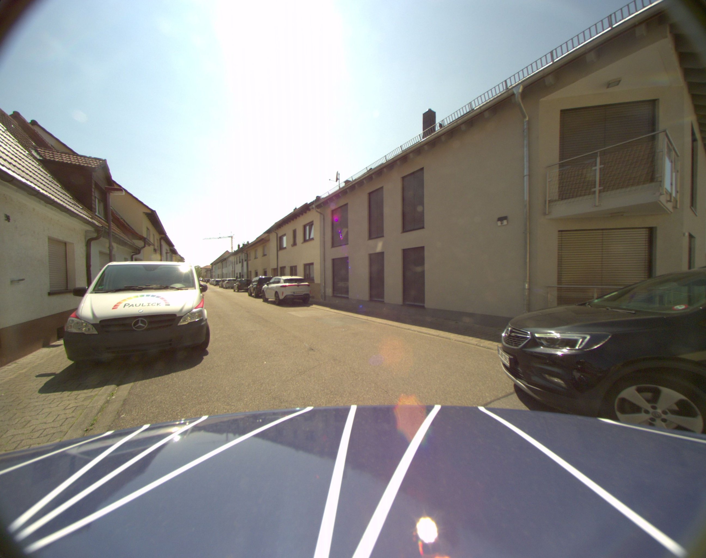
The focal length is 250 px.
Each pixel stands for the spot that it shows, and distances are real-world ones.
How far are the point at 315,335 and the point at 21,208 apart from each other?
20.9 feet

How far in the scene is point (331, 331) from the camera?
24.2 feet

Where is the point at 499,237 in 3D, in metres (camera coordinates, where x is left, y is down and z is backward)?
(-3.93, -1.20, -6.70)

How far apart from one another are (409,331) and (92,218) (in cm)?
1228

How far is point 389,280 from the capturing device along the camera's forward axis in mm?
10473

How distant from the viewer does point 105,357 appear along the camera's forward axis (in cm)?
352

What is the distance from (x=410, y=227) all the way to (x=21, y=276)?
1002cm

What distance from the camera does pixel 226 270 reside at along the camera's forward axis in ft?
212

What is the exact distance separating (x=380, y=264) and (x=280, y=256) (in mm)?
14899

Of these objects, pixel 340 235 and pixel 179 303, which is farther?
pixel 340 235

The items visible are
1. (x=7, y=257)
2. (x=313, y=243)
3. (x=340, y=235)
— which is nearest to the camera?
(x=7, y=257)

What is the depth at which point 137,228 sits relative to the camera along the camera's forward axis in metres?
16.4

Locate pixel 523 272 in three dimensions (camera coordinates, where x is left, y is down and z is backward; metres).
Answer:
(-4.28, -0.22, -6.25)

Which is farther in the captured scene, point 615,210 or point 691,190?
point 691,190

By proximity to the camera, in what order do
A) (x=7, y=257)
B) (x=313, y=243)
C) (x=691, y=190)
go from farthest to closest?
(x=313, y=243), (x=691, y=190), (x=7, y=257)

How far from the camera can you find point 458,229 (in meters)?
7.72

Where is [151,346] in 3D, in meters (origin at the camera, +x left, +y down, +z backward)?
(3.30, 1.05, -4.04)

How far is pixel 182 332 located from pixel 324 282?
11.1 m

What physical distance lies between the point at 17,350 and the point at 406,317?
384 inches

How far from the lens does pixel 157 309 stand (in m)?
4.37

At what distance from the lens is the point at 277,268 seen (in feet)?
80.4

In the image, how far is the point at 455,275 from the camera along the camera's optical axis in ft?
25.9
